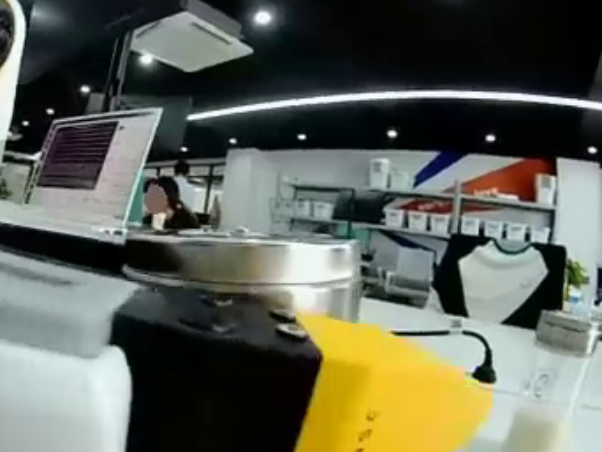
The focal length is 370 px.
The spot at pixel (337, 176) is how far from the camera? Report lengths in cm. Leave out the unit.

571.7

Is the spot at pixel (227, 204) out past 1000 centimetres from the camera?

No.

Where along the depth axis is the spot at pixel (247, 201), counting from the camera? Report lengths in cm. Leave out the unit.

565.1

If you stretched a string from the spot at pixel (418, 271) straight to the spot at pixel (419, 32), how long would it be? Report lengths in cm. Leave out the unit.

269.9

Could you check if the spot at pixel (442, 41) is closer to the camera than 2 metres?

No.

